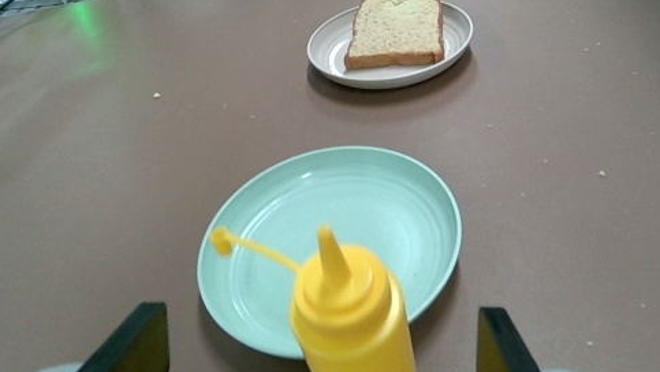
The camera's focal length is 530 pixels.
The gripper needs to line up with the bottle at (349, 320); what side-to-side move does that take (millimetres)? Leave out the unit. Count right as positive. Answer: 6
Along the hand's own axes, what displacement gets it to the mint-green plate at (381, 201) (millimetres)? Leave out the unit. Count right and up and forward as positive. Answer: 29, -36, 274
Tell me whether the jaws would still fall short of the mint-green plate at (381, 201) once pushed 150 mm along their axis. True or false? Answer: true
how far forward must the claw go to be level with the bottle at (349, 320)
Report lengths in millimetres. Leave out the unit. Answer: 27
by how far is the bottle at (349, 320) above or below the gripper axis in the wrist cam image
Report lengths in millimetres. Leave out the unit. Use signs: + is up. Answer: -14
